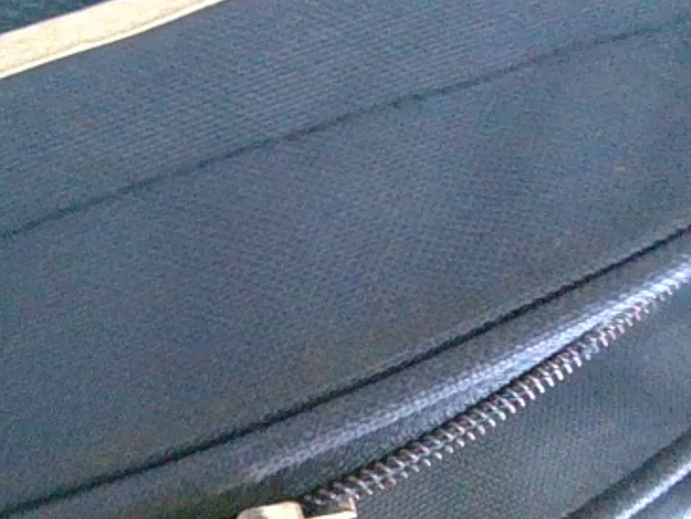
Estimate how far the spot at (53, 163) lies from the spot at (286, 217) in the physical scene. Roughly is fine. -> 0.03 m.
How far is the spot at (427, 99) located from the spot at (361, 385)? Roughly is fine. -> 0.05 m.
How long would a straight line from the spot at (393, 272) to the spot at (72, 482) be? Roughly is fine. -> 0.05 m.
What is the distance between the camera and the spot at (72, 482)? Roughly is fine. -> 0.08 m.
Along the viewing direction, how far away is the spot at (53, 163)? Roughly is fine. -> 0.10 m.
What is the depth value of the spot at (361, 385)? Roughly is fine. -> 0.09 m.
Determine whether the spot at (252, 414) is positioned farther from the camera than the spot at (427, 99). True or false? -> False.
